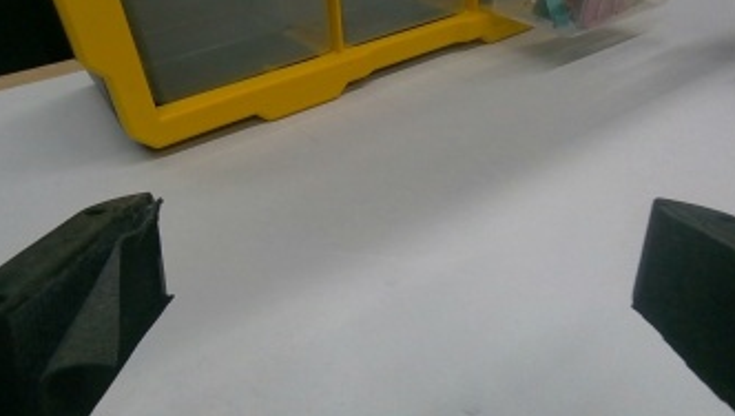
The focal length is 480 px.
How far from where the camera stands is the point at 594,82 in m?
0.312

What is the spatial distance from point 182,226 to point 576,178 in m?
0.188

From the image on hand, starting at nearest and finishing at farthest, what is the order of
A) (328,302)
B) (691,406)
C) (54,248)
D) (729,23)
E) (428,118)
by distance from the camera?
(54,248) → (691,406) → (328,302) → (428,118) → (729,23)

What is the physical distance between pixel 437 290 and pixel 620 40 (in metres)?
0.294

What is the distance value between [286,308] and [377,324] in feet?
0.113

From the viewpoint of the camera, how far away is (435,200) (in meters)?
0.226

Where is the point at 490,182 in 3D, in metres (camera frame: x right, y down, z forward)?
(0.059, -0.013, 0.235)

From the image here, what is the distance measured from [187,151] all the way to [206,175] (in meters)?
0.030

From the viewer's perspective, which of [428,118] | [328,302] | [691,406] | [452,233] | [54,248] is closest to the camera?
[54,248]

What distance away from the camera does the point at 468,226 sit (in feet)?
0.693

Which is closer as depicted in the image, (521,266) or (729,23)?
(521,266)

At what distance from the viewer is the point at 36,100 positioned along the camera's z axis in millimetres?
330

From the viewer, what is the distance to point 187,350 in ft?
0.546

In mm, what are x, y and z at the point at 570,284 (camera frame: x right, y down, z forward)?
(76, 28, 183)

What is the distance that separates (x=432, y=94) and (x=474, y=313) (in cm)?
17.7

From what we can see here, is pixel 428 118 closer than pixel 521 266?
No

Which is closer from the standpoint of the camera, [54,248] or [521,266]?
[54,248]

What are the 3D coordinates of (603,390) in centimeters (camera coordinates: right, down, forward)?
(7.2, 5.5, 15.0)

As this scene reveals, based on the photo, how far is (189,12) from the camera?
0.236 m

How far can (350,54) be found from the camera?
0.992 ft

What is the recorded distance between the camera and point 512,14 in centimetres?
33.7

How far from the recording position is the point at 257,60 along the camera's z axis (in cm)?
27.3

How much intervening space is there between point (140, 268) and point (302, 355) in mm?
93
